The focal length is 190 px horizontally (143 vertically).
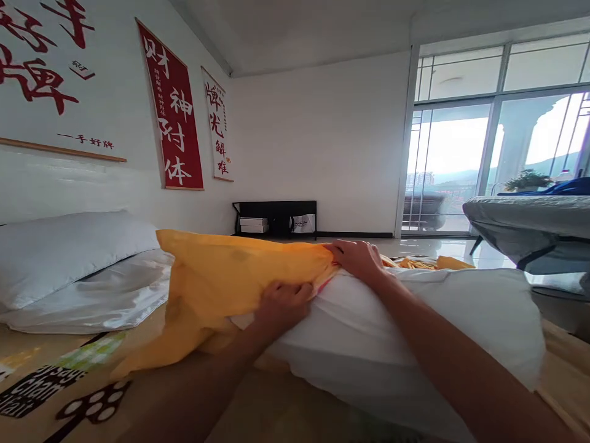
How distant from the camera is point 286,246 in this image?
16.10 inches

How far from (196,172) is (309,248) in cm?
195.0

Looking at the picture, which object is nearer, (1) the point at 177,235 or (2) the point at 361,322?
(2) the point at 361,322

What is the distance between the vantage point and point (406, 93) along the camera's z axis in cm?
229.1

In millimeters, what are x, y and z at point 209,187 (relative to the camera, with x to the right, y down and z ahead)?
(-964, -499, 2056)

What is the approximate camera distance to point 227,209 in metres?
2.441

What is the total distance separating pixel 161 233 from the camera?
0.397 metres

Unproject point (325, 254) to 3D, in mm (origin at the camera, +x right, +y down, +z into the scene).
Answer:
(60, 88, 397)

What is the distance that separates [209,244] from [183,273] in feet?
0.310

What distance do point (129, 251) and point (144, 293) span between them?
1.163 ft

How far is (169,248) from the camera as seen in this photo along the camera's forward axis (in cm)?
39.5

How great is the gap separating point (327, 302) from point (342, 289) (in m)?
0.039

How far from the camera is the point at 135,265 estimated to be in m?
0.749

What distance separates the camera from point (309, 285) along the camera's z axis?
33.9 centimetres

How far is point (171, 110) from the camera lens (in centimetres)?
149.3

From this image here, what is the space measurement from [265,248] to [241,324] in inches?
7.23

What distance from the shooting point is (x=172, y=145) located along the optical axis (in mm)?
1548

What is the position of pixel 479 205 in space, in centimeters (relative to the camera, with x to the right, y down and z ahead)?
(124.6, -14.4, 140.6)

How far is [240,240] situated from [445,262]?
75.6 centimetres
